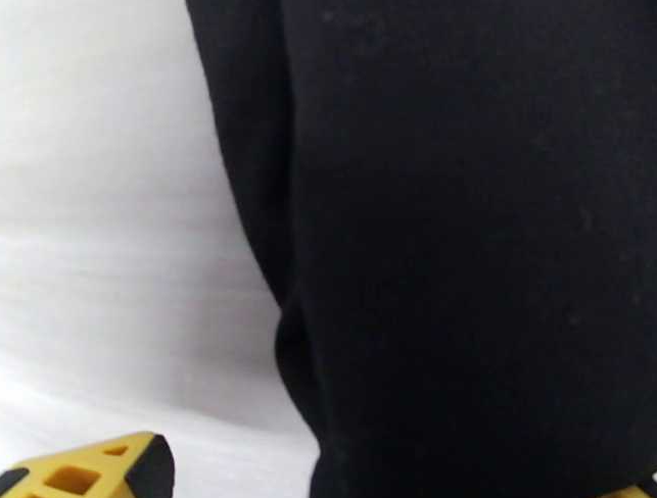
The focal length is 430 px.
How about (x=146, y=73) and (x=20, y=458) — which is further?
(x=20, y=458)

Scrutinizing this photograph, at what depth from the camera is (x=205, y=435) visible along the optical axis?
0.102 metres

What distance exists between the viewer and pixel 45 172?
0.104 metres

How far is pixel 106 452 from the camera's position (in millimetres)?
74

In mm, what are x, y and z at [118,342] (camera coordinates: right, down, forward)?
(-57, 25, 104)

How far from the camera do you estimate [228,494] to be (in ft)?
0.336

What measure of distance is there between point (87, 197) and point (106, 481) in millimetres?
73

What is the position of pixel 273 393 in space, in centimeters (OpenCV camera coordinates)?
(-1.3, 3.4, 9.7)

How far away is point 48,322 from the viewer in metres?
0.108

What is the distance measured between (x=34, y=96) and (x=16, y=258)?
2.05 inches

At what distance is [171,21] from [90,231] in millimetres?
60

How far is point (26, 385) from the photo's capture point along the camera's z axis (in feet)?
0.371

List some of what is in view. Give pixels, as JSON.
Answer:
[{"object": "black cloth", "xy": [497, 217]}]

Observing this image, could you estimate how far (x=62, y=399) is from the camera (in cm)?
11.0

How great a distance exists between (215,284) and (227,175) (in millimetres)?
25

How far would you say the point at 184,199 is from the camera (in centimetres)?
9.7

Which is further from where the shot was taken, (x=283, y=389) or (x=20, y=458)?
(x=20, y=458)
